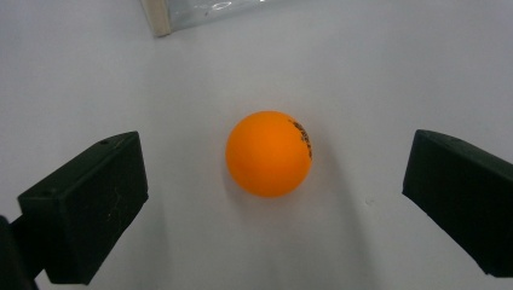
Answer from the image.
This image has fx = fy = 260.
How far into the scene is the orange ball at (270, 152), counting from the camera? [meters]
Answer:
Somewhere near 0.107 m.
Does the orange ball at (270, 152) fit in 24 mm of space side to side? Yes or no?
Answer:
no
